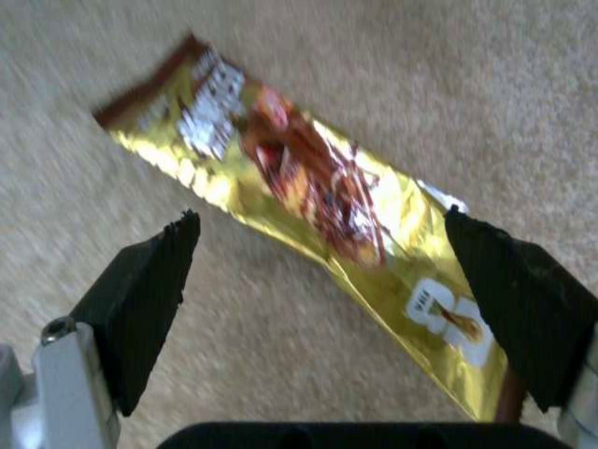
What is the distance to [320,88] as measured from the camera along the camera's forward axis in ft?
0.55

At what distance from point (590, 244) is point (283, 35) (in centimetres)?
19.2

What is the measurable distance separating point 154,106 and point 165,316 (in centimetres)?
8.5

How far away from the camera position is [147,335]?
0.280ft

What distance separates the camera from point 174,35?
0.17 metres

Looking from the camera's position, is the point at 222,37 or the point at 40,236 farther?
the point at 222,37

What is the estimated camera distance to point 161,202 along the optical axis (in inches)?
5.57

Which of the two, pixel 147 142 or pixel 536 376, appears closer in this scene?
pixel 536 376

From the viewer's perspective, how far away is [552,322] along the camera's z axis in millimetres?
76

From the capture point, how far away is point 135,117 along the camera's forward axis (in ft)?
0.46

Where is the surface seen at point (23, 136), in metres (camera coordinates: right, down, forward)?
(-0.129, -0.031, 0.141)

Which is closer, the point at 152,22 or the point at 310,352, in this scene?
the point at 310,352

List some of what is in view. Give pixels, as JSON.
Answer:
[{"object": "snack packet", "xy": [311, 206]}]

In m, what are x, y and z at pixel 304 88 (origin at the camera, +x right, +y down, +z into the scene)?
(0.003, -0.057, 0.167)

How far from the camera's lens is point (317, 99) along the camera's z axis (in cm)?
16.6

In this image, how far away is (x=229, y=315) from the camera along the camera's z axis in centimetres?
13.2

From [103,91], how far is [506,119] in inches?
8.87

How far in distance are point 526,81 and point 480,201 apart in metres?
0.08
